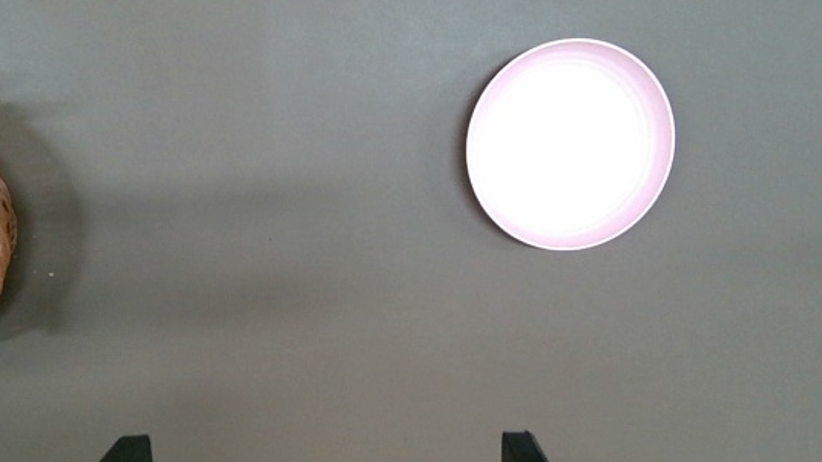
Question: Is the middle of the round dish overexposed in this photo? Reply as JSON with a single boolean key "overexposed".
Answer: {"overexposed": true}

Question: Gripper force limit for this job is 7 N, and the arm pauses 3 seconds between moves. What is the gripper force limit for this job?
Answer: The gripper force limit is 7 N.

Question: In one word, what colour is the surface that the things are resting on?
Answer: Gray

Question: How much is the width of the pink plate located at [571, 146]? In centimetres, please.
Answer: 20.2 cm.

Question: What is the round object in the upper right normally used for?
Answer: Serving or holding food

